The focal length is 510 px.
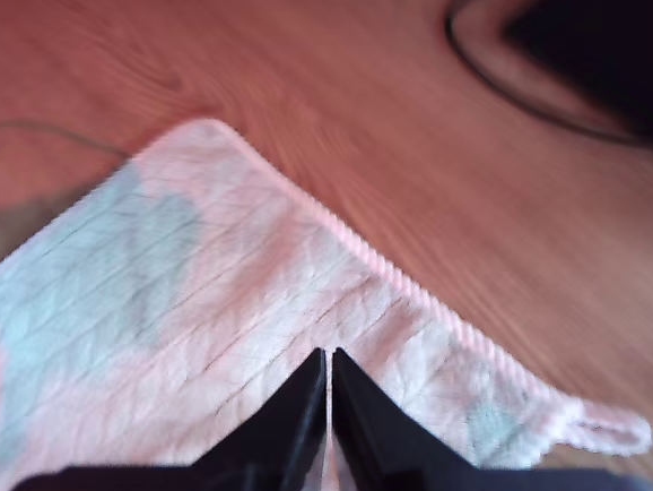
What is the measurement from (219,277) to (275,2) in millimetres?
207

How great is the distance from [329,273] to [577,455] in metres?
0.146

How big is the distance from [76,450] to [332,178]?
0.201m

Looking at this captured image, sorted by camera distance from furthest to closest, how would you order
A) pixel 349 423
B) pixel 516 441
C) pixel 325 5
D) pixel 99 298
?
pixel 325 5 > pixel 99 298 > pixel 516 441 > pixel 349 423

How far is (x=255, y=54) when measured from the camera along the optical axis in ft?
1.152

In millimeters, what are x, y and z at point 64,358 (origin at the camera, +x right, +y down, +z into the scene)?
(-142, 61, 276)

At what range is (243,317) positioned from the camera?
0.277m

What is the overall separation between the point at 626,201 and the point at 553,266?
5.4cm

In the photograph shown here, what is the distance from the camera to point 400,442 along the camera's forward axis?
0.084 meters

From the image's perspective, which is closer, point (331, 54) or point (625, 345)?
point (625, 345)

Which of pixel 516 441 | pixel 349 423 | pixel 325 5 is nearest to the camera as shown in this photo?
pixel 349 423

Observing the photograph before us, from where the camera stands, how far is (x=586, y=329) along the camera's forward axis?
0.824 ft

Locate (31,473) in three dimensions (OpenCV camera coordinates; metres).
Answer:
(-0.151, 0.117, 0.259)

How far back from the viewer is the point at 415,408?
0.811 feet

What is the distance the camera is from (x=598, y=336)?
24.9 cm

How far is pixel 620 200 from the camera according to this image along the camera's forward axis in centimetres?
27.4

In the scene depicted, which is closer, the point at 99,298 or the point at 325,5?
the point at 99,298

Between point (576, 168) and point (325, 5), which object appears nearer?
point (576, 168)

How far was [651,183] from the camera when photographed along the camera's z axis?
0.902 feet

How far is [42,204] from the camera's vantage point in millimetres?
328

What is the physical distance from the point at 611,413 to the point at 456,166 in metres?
0.147

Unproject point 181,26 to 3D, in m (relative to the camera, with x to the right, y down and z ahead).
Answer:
(-0.105, -0.157, 0.372)

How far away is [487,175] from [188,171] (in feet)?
0.592
